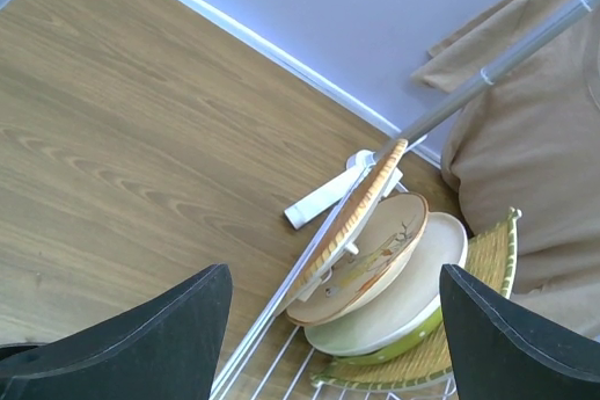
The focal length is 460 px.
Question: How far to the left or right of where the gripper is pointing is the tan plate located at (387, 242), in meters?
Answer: right 0.045 meters

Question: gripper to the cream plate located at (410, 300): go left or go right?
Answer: right

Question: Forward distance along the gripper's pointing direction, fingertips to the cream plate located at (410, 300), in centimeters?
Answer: approximately 13.8 centimeters

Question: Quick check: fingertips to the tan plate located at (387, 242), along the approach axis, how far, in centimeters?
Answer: approximately 22.2 centimeters

